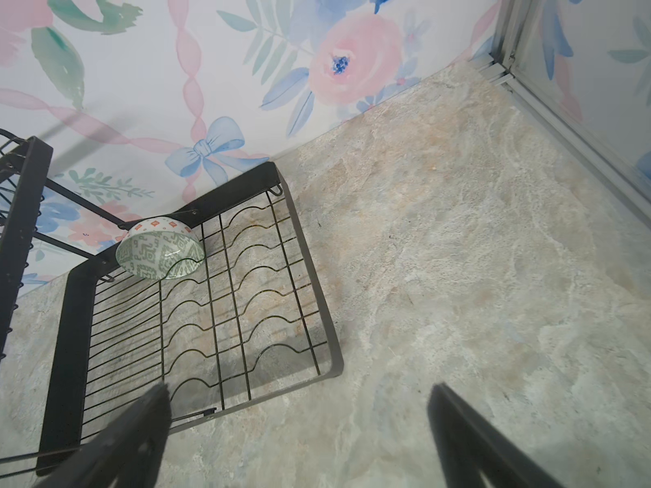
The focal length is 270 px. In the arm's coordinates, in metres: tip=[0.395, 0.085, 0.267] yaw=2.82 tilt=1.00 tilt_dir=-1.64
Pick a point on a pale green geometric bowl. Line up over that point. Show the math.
Pale green geometric bowl: pixel (160, 253)
Going straight down, the gripper lands at: (376, 398)
Offset right in the image ~ -0.307 m
Offset up in the image ~ 0.196 m
Image right, in the arm's axes = (cos(yaw), sin(yaw)) = (cos(2.82), sin(2.82)) = (-0.949, 0.316)
Image up, in the arm's axes = (-sin(yaw), cos(yaw)) = (-0.316, -0.949)
Move = offset right * image right + offset up * image up = -0.307 * (-0.949, 0.316) + 0.196 * (-0.316, -0.949) = (0.229, -0.283) m
New position = tip + move = (0.395, 0.085) + (0.229, -0.283) = (0.624, -0.198) m
Distance to move = sqrt(0.229**2 + (-0.283)**2) = 0.364 m
Lined up already (within 0.02 m)? 0.364 >= 0.02, so no
